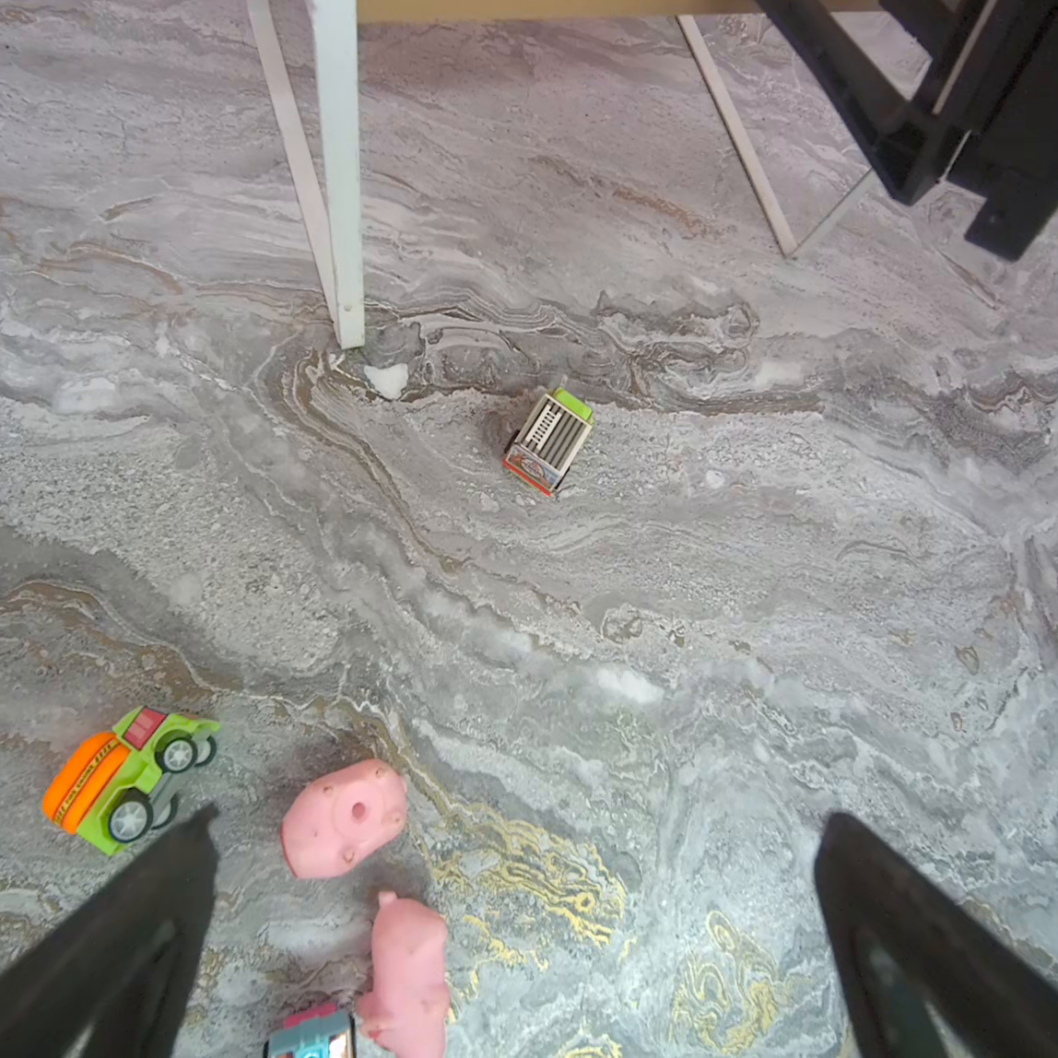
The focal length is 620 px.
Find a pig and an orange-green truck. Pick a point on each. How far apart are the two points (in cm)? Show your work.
Pig: pixel (344, 818), depth ≈ 22.3 cm
Orange-green truck: pixel (124, 781), depth ≈ 21.1 cm
Offset in the image plane ≈ 7.4 cm
Depth offset = 22.3 - 21.1 = 1.2 cm
Total distance = sqrt(offset in the image plane^2 + depth offset^2) = sqrt(7.4^2 + 1.2^2) = 7.5 cm
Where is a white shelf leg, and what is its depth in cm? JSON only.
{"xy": [344, 191], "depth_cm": 21.6}
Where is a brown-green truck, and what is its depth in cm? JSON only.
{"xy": [547, 439], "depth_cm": 27.7}
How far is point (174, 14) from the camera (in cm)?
34.0
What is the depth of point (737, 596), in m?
0.317
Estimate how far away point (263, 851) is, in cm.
23.8
